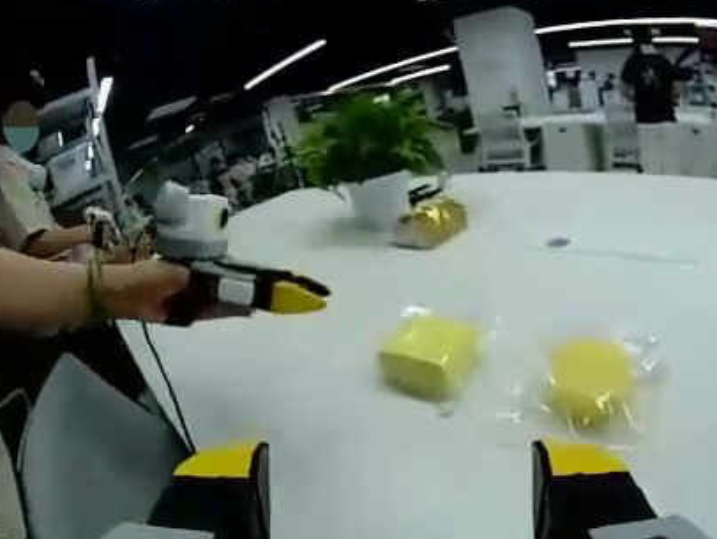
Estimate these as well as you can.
Is it the potted plant at 364,145 or the big yellow silicone block at 430,354 that's closer to the camera?
Answer: The big yellow silicone block.
Give me the width of the big yellow silicone block at 430,354, please. Give it in metres.
Answer: 0.093 m.
Based on this photo, what's the distance between the potted plant at 364,145 and the big yellow silicone block at 430,354 in metres?
Answer: 0.571 m.
